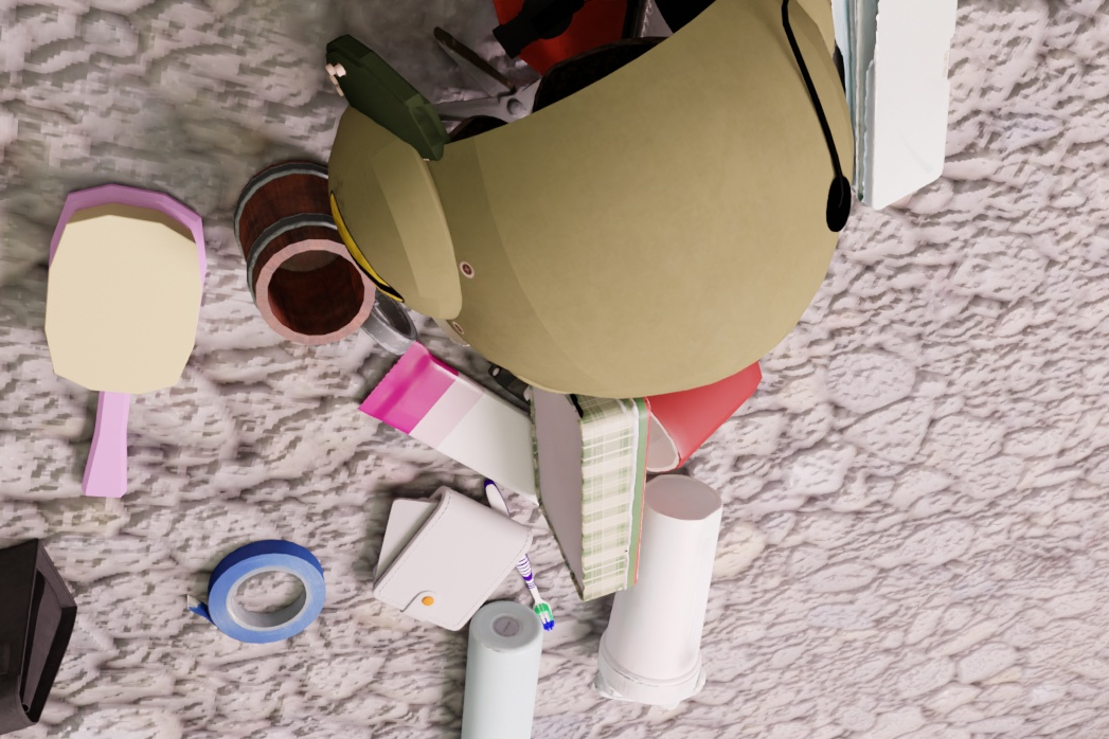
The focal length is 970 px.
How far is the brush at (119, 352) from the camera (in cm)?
62.4
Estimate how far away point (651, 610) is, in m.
0.815
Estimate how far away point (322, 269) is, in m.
0.555
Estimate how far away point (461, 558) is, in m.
0.769
